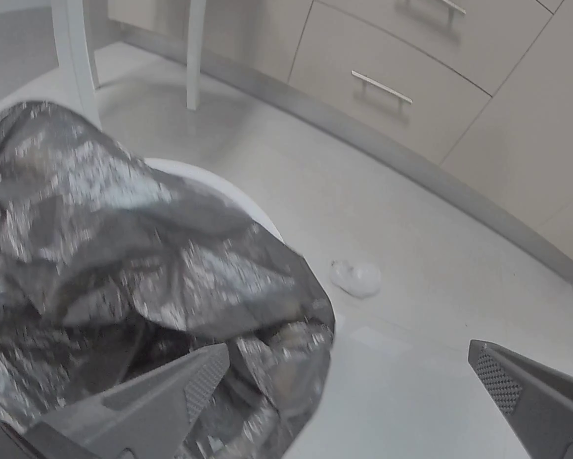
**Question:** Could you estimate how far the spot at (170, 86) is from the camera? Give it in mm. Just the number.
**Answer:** 700

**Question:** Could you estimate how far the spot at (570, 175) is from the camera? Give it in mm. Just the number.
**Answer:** 376

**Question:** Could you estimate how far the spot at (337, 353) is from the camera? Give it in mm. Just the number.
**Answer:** 398

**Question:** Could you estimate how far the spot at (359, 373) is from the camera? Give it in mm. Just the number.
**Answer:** 374

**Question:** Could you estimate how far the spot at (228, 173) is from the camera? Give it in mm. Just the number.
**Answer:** 562

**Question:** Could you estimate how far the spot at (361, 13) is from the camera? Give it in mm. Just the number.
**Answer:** 417

